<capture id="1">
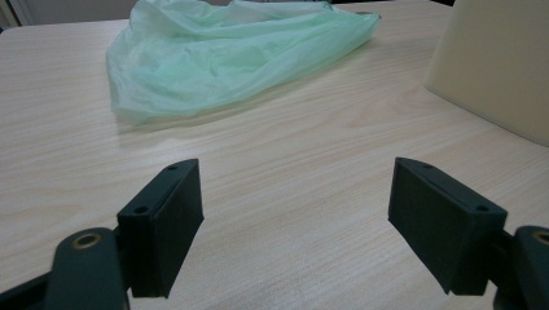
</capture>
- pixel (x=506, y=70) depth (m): 0.24
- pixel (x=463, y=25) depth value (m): 0.25
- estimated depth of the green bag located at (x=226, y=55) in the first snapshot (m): 0.29
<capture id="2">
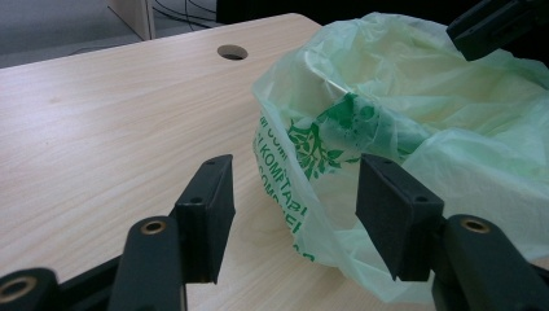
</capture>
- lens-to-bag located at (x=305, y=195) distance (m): 0.14
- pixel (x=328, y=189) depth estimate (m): 0.18
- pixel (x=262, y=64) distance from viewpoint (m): 0.45
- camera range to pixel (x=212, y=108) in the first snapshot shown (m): 0.25
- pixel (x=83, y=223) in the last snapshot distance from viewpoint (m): 0.23
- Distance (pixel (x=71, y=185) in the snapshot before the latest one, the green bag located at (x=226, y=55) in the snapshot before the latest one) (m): 0.19
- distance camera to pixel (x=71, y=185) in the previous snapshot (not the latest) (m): 0.17
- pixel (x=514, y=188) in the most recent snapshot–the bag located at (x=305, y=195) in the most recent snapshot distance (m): 0.09
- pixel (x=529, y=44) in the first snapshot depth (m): 0.22
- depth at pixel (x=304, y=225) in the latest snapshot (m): 0.15
